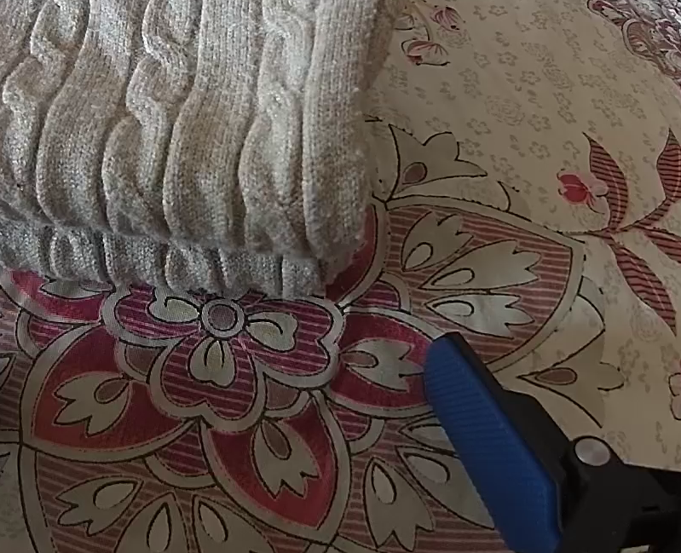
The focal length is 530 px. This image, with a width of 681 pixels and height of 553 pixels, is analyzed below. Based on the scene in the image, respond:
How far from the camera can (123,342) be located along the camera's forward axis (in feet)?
0.36

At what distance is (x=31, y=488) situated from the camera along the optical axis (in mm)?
90

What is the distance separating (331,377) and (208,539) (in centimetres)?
4.4

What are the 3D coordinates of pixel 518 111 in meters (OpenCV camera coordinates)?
(0.064, -0.054, 0.169)

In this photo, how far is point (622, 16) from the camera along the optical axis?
22.8 centimetres

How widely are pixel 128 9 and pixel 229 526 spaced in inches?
4.37

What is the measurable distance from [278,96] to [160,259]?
0.142ft

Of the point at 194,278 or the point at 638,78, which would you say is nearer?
the point at 194,278

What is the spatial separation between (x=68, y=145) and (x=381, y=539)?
10.0cm

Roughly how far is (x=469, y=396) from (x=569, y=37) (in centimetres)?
17.8

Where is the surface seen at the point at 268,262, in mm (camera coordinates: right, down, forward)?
(-15, -3, 108)

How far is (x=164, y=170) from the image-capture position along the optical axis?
0.269 feet

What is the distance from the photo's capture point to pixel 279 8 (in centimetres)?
9.4

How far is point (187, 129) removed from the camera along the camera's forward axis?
84 millimetres

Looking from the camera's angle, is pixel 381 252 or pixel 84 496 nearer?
pixel 84 496

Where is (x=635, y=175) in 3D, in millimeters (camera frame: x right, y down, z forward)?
(109, -30, 167)

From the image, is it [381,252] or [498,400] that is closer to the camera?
[498,400]

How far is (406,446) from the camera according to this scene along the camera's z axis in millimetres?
113

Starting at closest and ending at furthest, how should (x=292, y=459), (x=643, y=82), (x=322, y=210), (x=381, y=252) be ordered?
(x=322, y=210)
(x=292, y=459)
(x=381, y=252)
(x=643, y=82)

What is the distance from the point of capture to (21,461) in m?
0.09

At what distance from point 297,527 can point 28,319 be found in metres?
0.08

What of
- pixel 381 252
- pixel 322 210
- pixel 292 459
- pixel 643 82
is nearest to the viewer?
pixel 322 210

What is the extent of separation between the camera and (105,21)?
9.3 centimetres
